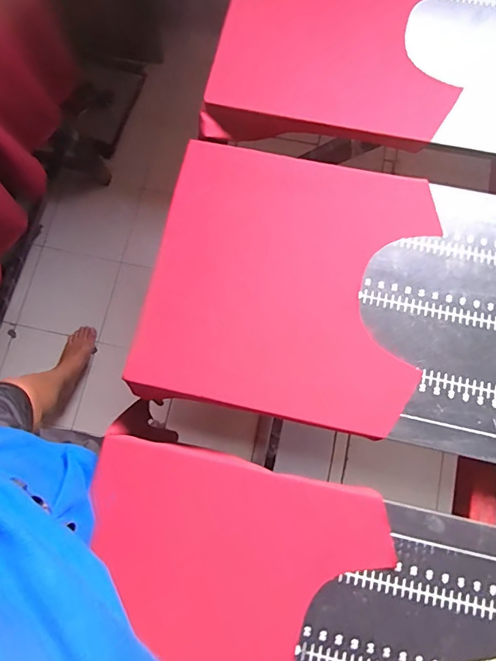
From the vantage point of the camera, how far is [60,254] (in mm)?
1691

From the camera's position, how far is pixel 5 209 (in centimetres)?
103.0

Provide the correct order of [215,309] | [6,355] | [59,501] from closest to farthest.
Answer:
1. [59,501]
2. [215,309]
3. [6,355]

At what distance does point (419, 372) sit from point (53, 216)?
157.7 centimetres

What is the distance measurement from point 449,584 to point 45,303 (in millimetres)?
1580

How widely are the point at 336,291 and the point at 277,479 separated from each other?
0.289 m

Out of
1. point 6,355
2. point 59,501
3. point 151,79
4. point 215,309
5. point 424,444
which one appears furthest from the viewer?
point 151,79

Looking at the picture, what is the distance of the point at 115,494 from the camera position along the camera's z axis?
1.904 ft

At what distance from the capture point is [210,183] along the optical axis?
2.235 ft

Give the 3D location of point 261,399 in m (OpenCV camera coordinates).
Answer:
(0.020, 0.099, 0.608)

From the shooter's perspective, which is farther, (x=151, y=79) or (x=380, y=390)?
(x=151, y=79)

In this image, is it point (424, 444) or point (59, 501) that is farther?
point (424, 444)

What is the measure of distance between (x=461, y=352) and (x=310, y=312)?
225 millimetres

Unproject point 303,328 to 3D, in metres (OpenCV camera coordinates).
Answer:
(0.083, -0.003, 0.645)

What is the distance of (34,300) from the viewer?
5.445 ft

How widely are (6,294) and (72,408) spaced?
0.464 meters

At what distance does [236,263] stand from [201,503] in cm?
35.9

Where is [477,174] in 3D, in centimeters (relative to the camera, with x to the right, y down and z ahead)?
(38.9, -26.5, 72.3)

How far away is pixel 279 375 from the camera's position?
622 mm

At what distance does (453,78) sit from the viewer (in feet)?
2.423

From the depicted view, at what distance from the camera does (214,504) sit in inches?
22.95

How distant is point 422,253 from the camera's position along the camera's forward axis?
0.650 m

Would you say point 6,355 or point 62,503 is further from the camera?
point 6,355
